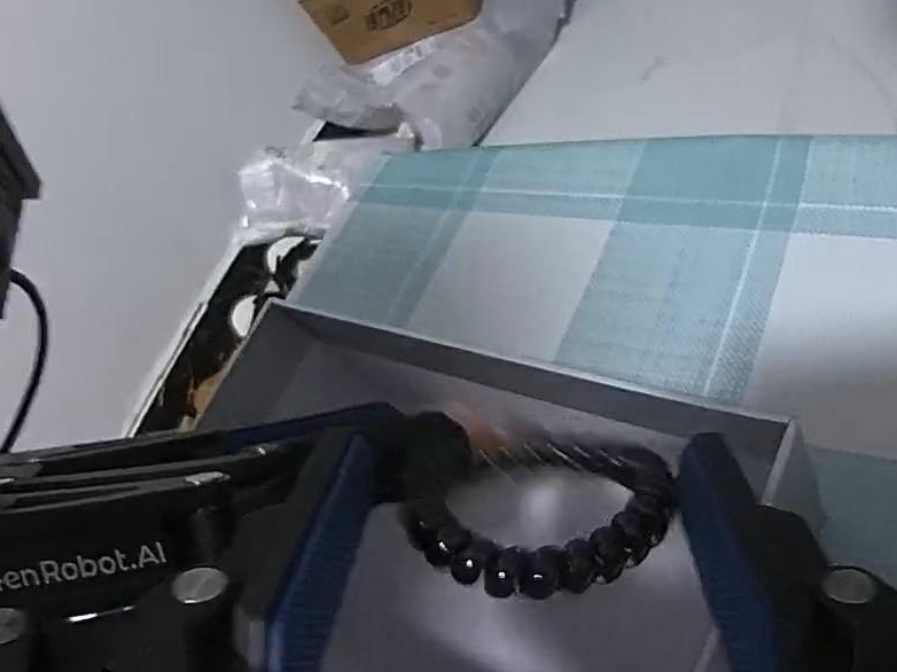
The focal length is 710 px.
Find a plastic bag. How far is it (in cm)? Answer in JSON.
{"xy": [459, 78], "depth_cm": 102.4}
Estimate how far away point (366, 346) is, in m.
0.223
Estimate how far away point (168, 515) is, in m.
0.096
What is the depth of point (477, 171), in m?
0.327
